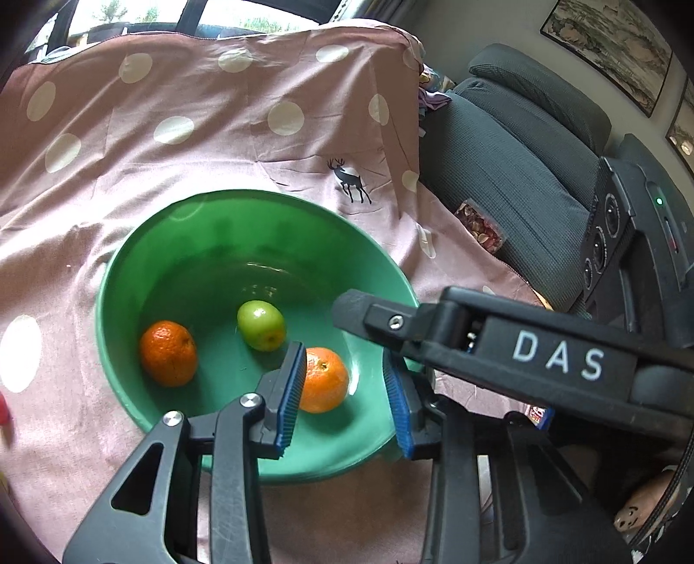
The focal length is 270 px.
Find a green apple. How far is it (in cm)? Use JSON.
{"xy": [261, 326], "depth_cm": 17.8}
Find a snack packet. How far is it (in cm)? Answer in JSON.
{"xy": [479, 226], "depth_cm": 50.1}
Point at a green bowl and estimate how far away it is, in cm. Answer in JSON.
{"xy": [130, 269], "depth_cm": 12.5}
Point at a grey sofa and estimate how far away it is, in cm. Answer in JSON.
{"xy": [521, 156], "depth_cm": 54.4}
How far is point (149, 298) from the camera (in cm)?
15.4
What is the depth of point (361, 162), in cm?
46.6
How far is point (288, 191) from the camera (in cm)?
36.1
